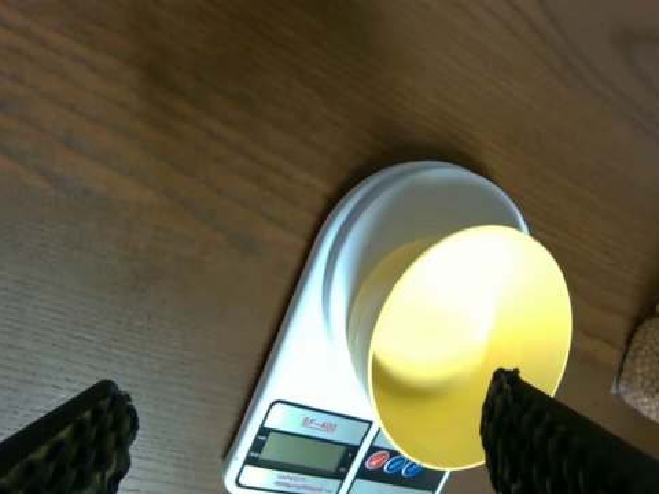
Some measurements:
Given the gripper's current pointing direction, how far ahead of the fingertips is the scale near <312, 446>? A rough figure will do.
4 in
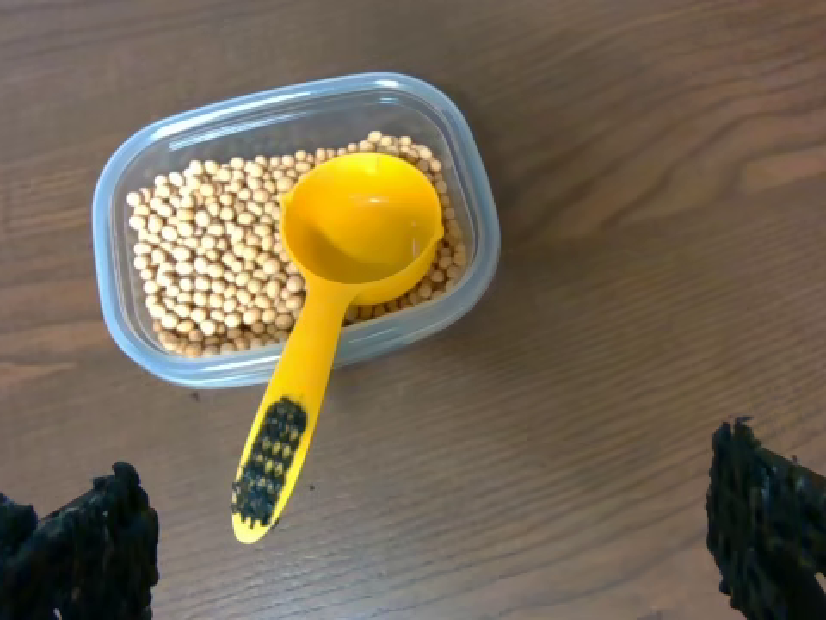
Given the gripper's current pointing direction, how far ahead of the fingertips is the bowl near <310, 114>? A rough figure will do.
7 in
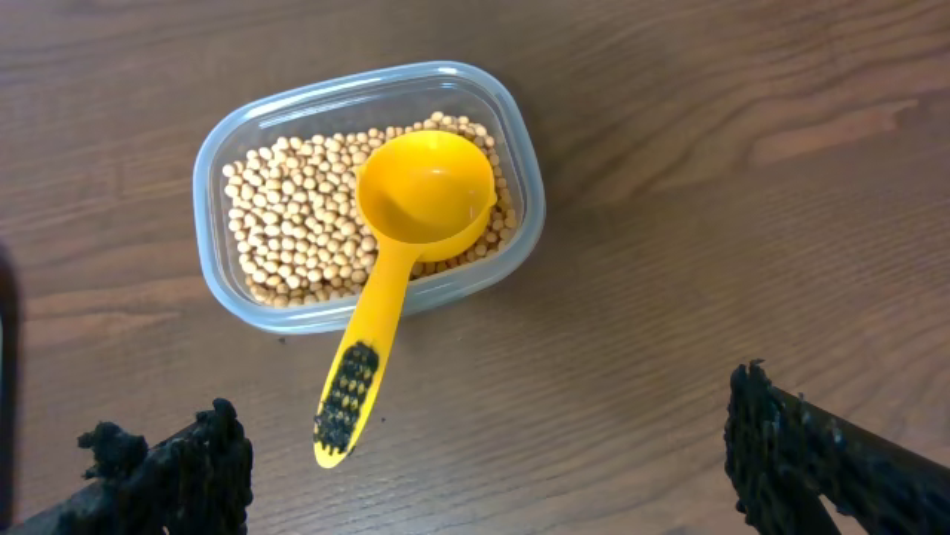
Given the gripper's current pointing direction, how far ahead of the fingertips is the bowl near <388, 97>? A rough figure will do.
7 in
